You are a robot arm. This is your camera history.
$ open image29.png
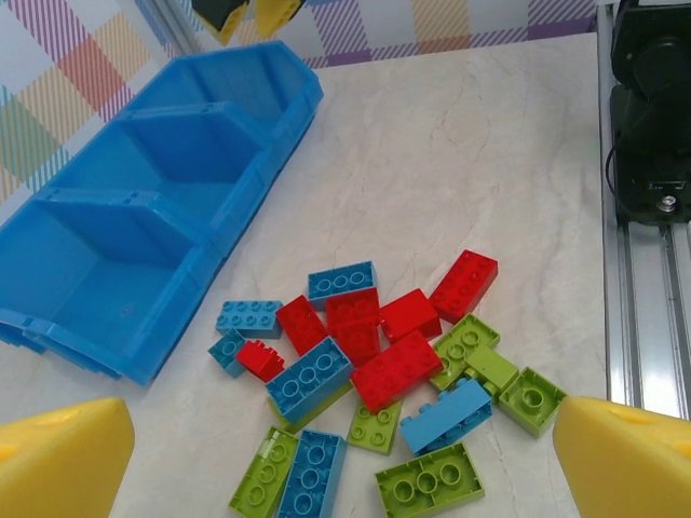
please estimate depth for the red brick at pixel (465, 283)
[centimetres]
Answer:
35.7 cm
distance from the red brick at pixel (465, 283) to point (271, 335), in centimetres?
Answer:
18.2 cm
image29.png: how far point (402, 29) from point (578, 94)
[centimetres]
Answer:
34.5 cm
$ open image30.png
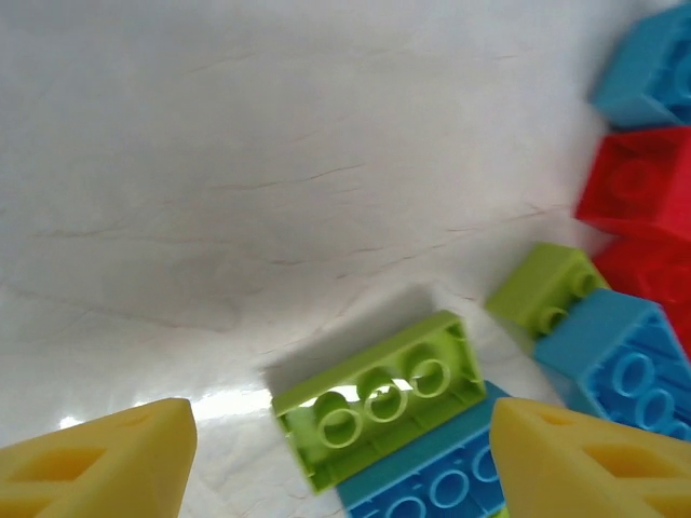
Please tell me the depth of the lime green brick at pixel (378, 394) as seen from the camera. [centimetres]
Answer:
13.0 cm
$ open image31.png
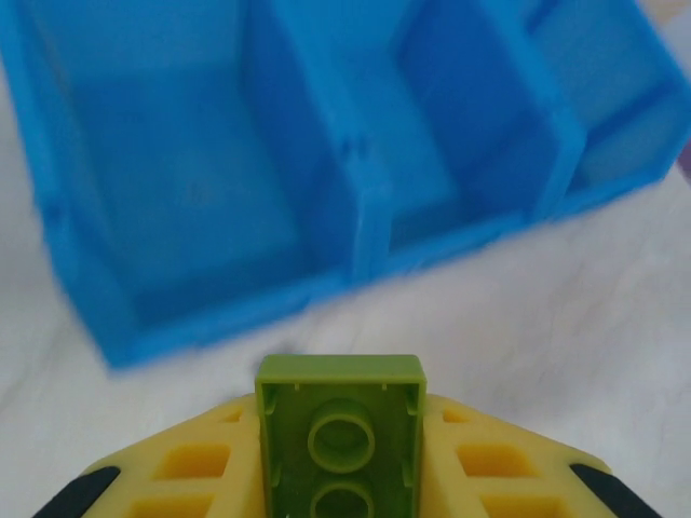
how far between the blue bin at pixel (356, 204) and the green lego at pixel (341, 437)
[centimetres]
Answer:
15.5 cm
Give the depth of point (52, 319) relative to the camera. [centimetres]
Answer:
26.3 cm
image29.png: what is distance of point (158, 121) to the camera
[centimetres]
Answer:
54.1 cm
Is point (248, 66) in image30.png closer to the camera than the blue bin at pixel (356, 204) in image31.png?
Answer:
Yes
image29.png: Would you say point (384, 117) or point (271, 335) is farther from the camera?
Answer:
Point (384, 117)
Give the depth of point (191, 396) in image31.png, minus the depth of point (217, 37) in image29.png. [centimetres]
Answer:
-14.2 cm
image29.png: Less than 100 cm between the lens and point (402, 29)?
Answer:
Yes
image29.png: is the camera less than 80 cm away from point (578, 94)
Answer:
Yes
